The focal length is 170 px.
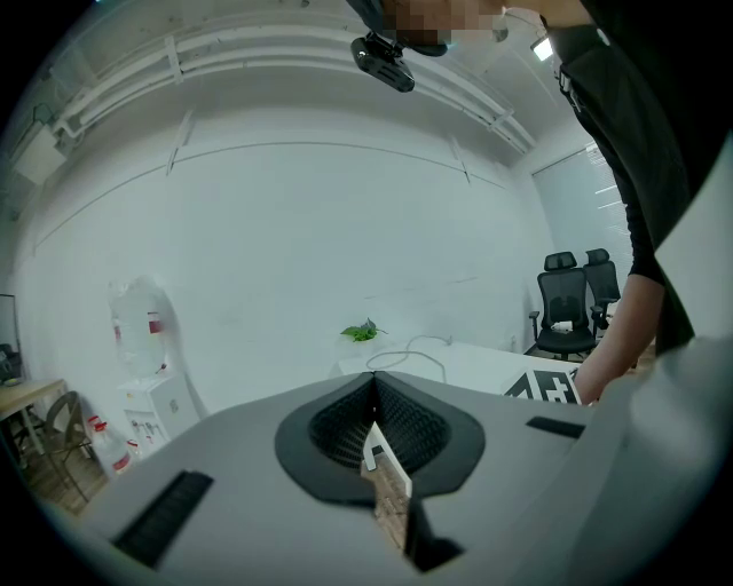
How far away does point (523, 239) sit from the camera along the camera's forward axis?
1.785 m

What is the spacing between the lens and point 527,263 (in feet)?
5.785

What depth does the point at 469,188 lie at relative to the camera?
1.429 m

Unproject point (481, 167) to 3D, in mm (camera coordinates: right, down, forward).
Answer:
(1318, -1481, 1582)

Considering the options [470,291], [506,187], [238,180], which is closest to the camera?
[238,180]

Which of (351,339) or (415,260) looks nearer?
(351,339)

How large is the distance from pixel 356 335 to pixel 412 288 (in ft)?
1.569

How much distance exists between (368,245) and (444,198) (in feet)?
2.809

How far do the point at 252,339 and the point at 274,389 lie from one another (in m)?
0.290

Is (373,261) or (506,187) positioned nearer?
(373,261)

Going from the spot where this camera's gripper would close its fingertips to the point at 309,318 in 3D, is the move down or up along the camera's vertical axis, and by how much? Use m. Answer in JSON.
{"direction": "down", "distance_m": 0.088}

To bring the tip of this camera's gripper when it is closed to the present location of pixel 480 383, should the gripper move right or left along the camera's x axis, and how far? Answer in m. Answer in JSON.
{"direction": "right", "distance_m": 0.330}

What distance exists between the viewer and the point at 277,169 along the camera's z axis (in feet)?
2.770

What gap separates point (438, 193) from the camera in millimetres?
1259

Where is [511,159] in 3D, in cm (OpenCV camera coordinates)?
(218.3, -205.9, 183.3)

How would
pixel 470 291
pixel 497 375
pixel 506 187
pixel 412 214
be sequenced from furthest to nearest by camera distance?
pixel 506 187 → pixel 470 291 → pixel 412 214 → pixel 497 375

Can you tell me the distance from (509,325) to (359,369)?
1.698 metres

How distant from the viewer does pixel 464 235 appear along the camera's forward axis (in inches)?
52.09

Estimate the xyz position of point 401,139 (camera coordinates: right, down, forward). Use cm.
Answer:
(26.5, -132.8, 119.8)

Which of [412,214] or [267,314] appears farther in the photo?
[412,214]

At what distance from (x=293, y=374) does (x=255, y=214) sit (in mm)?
889

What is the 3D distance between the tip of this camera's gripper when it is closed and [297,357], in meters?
0.868

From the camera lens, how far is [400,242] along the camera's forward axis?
109.2 cm

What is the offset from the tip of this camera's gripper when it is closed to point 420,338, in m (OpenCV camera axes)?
(0.310, 0.243, 0.943)

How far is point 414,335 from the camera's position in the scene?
107.8 centimetres

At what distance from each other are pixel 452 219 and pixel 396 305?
35.10 inches

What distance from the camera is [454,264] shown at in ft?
4.098
